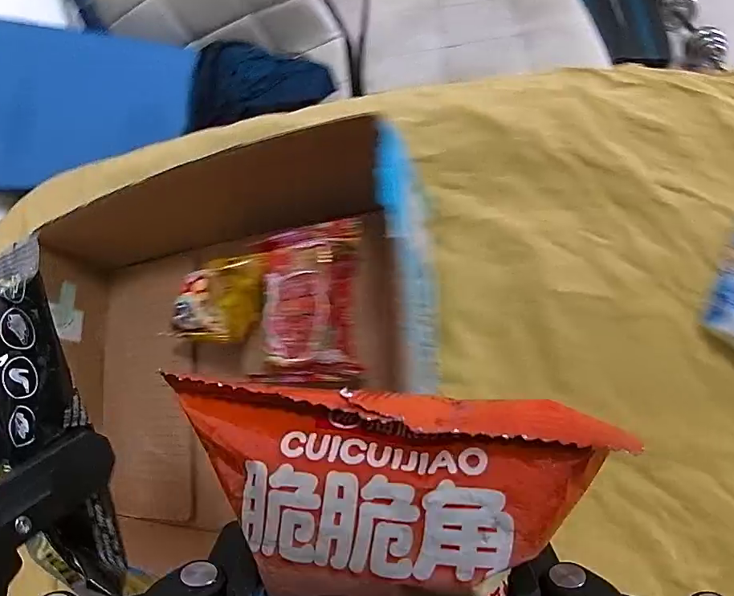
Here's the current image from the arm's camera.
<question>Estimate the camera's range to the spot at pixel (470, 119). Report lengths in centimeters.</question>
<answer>Approximately 35.8 centimeters.</answer>
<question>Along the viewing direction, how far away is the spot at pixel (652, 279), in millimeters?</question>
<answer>Close to 289 millimeters.</answer>
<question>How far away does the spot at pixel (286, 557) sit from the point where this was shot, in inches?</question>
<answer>Somewhere near 2.7 inches.</answer>
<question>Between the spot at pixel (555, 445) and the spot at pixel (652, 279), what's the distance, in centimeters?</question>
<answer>Roughly 27.4 centimeters in a straight line.</answer>
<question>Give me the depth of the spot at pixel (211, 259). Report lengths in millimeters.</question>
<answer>Depth: 407 millimeters.</answer>
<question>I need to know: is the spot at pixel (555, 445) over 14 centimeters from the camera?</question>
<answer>no</answer>
